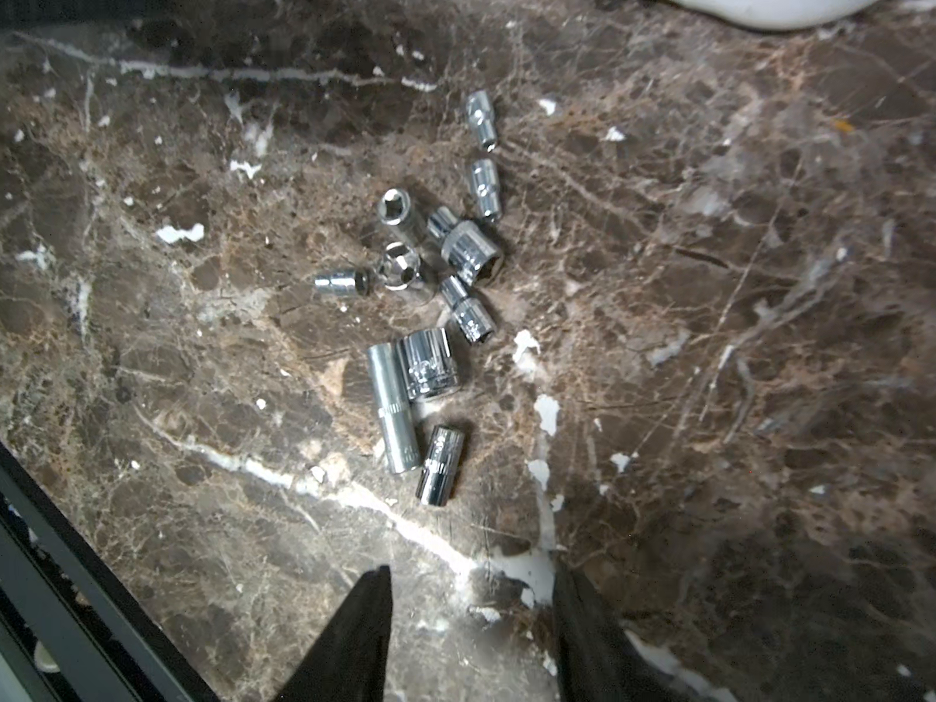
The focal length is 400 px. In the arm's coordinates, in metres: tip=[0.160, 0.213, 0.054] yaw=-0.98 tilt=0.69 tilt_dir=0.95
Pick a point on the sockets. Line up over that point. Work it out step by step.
Sockets: at (427, 363)
Going straight down, the gripper lands at: (503, 538)
Error right in the image ≈ -0.022 m
Error up in the image ≈ 0.056 m
Image right, in the arm's axes = (cos(yaw), sin(yaw)) = (cos(-0.98), sin(-0.98)) = (0.557, -0.830)
Image up, in the arm's axes = (-sin(yaw), cos(yaw)) = (0.830, 0.557)
Move = error right × image right + error up × image up = -0.022 × (0.557, -0.830) + 0.056 × (0.830, 0.557) = (0.034, 0.049) m
New position = tip + move = (0.160, 0.213) + (0.034, 0.049) = (0.194, 0.262) m
Length of the move = √(0.034² + 0.049²) = 0.060 m
Lined up to begin with (within 0.02 m)? 0.060 ≥ 0.02, so no
